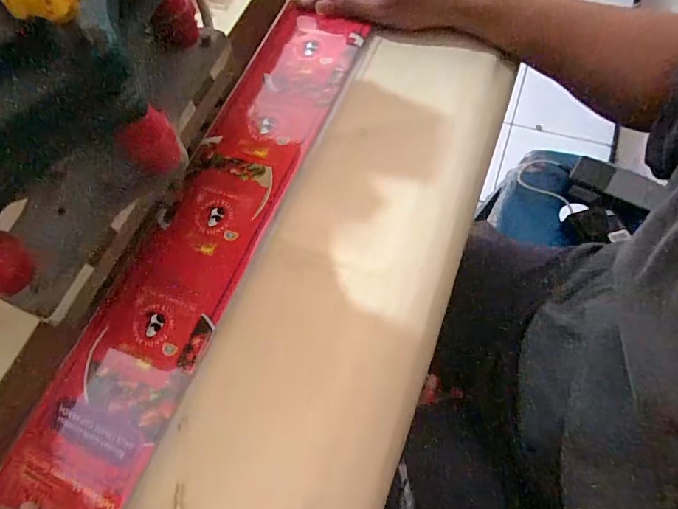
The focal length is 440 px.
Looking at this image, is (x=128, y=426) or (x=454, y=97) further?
(x=454, y=97)

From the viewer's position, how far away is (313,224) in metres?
0.384

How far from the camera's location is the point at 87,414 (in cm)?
32.0

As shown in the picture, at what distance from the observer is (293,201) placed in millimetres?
393

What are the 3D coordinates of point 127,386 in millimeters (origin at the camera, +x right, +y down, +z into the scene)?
(-165, 103, 329)

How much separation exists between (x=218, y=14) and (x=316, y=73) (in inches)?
6.57

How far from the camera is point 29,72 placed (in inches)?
11.54

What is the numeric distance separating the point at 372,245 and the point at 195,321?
161 mm

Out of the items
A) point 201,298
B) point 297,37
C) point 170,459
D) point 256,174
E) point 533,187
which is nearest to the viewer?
point 170,459

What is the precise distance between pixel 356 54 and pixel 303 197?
169 mm

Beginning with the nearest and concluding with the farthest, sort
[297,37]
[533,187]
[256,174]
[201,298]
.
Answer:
[201,298], [256,174], [297,37], [533,187]

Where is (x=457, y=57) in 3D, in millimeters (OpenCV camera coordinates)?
(118, -198, 457)

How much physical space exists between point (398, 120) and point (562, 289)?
0.239m

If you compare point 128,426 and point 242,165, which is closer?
point 128,426

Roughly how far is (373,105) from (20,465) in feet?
1.383

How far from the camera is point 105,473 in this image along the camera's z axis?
0.305 meters

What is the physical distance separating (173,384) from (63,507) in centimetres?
11.0

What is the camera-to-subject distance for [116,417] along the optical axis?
319 millimetres

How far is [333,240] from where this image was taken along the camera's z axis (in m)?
0.378

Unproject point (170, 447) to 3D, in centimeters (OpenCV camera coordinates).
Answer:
(-12.2, 13.9, 30.6)

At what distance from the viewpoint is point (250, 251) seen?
37.5cm

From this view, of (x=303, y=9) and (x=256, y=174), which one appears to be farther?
(x=303, y=9)

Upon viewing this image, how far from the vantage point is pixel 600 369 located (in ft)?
1.360
